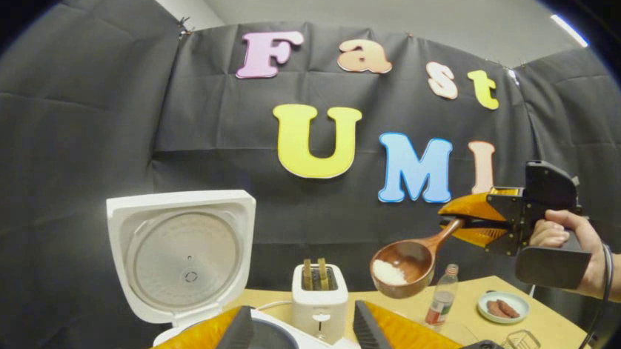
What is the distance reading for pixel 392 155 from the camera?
962 millimetres

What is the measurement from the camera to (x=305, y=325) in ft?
1.47

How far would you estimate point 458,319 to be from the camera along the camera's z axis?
49.9 centimetres

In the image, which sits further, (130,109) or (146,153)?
(146,153)

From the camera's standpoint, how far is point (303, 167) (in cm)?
92.6

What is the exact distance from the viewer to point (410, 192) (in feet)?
3.12

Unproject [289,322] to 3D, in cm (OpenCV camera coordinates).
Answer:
(-5.7, 49.0, 56.4)

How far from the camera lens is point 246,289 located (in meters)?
0.81

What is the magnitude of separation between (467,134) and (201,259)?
121.5 centimetres

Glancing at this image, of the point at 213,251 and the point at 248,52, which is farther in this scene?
the point at 248,52

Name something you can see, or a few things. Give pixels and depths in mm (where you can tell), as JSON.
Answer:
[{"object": "cream toaster", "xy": [320, 301], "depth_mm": 458}, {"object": "reddish-brown wooden spoon", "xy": [405, 264]}]

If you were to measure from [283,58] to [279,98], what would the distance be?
9.92 inches

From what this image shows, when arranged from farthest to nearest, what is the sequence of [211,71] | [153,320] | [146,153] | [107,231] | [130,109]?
[211,71]
[146,153]
[130,109]
[107,231]
[153,320]

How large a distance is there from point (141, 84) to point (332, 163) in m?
0.89

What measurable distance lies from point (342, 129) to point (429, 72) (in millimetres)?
618

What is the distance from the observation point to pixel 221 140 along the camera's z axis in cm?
90.3

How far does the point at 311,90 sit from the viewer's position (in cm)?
96.6

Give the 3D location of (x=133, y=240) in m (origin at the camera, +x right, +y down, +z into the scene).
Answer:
(-0.237, 0.091, 0.238)
